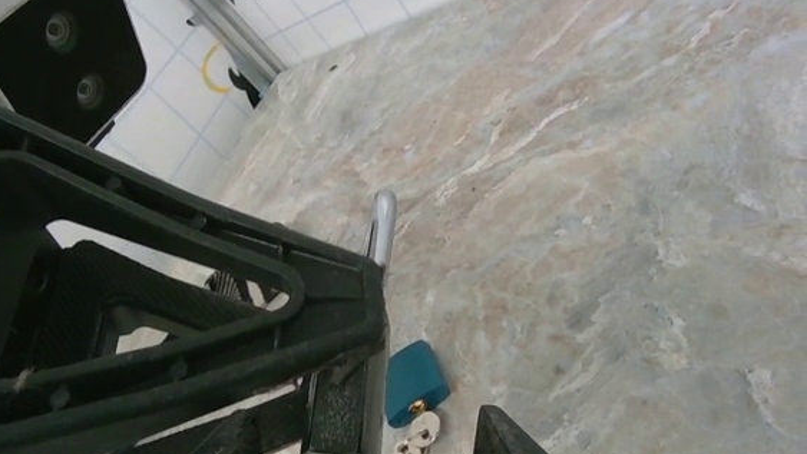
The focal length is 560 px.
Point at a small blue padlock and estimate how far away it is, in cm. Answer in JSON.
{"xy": [416, 384], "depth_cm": 29.5}
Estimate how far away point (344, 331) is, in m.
0.086
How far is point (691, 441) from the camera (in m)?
0.212
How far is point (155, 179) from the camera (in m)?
0.095
